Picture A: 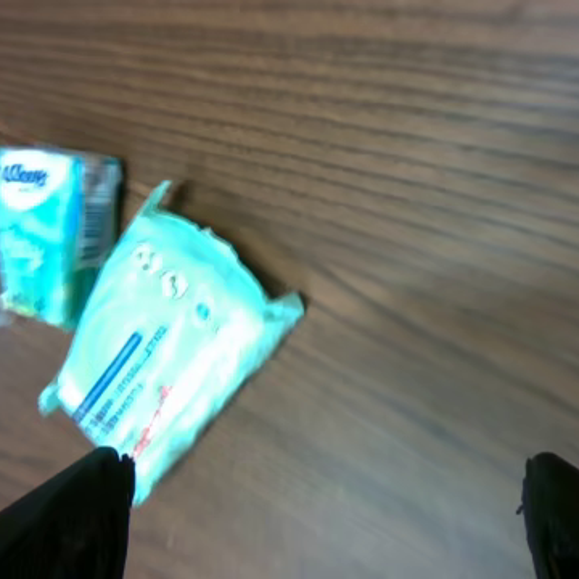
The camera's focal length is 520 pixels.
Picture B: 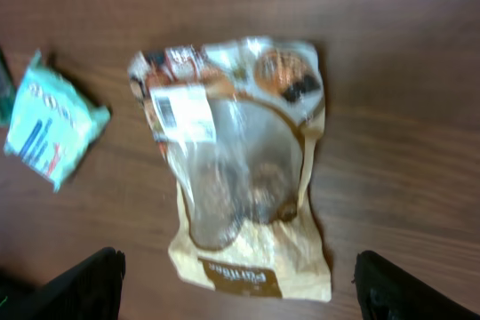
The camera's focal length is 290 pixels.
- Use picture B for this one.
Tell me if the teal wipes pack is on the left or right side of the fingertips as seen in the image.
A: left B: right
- A
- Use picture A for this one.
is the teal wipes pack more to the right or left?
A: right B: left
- B
